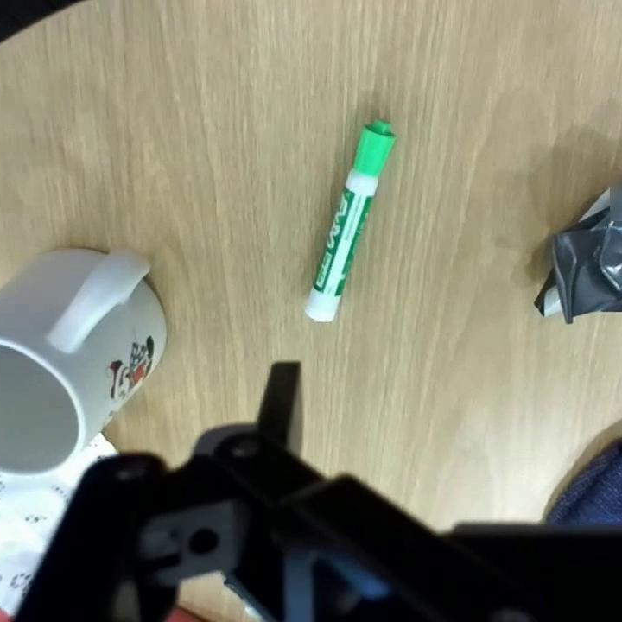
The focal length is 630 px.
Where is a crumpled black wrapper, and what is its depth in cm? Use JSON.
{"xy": [614, 267], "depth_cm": 32.7}
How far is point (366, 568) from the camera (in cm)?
8.0
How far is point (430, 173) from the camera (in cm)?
34.9
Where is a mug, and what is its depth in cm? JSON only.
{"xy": [32, 303], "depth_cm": 31.5}
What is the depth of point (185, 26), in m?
0.32
